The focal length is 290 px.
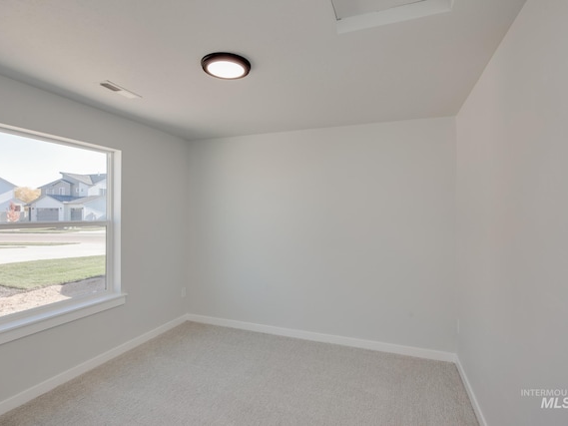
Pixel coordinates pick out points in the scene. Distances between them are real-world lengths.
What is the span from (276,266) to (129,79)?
249cm

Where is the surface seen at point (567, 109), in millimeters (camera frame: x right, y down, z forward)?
(1026, -377, 1094)

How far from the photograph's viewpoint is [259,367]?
2.84m

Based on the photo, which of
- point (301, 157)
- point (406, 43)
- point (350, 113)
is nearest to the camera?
point (406, 43)

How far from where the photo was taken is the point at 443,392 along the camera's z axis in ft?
8.14

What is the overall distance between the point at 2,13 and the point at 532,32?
253 centimetres

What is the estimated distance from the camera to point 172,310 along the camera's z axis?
3832 millimetres

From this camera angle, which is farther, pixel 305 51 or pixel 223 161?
pixel 223 161

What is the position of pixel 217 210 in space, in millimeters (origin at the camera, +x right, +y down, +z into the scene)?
(-915, -41, 3966)

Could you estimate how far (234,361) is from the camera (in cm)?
294

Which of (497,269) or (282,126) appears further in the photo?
(282,126)

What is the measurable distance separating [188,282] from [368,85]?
3.36m

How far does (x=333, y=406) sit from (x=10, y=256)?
2795 mm

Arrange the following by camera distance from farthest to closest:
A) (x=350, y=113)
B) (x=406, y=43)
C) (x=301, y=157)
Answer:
(x=301, y=157) > (x=350, y=113) > (x=406, y=43)

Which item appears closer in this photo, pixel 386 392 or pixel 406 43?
pixel 406 43

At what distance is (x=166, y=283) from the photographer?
3.74m

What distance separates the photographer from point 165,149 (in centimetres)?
367

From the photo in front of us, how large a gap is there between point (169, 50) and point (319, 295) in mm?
2846

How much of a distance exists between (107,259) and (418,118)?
3.62 metres

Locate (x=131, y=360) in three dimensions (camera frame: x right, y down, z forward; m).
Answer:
(-1.54, 1.49, 2.91)

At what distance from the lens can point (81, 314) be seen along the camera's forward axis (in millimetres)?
2654

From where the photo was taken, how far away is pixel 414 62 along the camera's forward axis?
1.96m

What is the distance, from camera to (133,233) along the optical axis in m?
3.23
